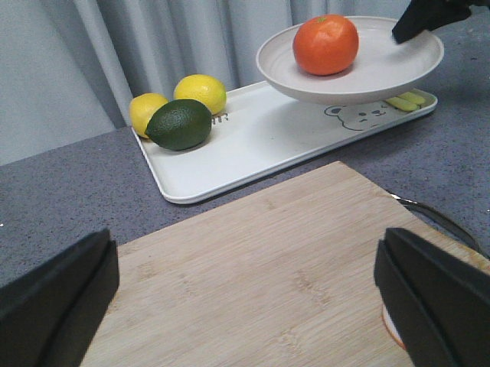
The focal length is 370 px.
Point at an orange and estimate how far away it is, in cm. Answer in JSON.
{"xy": [325, 42], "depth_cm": 39.4}
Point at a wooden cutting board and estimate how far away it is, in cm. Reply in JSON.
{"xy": [259, 280], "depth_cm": 27.6}
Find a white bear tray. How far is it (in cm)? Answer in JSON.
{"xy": [268, 131], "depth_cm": 51.2}
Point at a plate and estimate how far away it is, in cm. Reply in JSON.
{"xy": [387, 68], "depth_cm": 42.2}
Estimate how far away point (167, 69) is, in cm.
64.4
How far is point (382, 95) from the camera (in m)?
0.35
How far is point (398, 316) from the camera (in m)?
0.09
